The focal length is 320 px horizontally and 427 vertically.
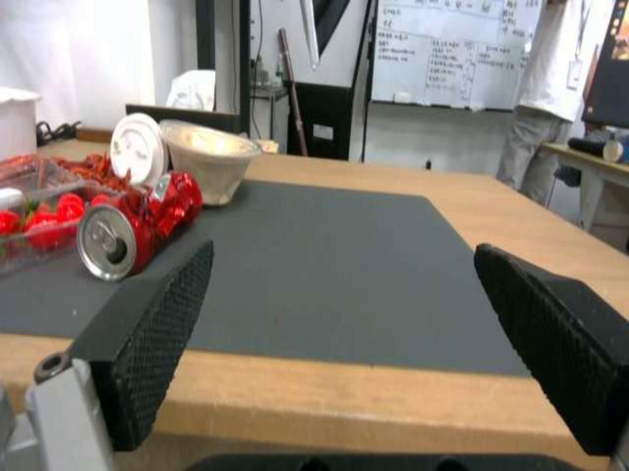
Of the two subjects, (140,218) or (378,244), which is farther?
(378,244)

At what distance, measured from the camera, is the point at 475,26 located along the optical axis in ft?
7.63

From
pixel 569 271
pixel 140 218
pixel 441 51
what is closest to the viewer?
pixel 140 218

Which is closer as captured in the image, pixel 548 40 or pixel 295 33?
pixel 548 40

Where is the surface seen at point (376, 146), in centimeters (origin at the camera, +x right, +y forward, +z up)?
(54.9, 285.3, 59.8)

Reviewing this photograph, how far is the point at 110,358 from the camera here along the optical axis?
0.206 feet

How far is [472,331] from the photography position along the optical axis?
261 mm

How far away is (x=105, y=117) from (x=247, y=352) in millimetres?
756

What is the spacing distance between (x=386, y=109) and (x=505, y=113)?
3.385ft

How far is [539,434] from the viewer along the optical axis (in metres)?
0.18

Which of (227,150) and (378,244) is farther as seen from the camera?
(227,150)

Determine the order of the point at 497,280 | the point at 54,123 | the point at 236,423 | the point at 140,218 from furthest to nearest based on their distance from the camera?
the point at 54,123, the point at 140,218, the point at 236,423, the point at 497,280

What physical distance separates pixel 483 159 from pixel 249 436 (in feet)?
10.35

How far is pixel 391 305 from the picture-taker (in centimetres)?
28.4

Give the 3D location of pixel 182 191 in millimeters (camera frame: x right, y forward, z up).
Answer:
(-151, 363, 38)

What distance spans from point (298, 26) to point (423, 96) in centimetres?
107.4

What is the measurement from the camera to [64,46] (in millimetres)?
743

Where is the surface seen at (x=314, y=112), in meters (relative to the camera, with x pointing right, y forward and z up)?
(-0.007, 2.706, 0.785)

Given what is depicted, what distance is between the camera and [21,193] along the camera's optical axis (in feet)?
1.30

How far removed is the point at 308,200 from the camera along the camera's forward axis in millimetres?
518

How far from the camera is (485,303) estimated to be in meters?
0.30

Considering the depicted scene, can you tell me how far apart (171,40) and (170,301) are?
899mm

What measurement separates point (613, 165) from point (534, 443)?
127.3cm
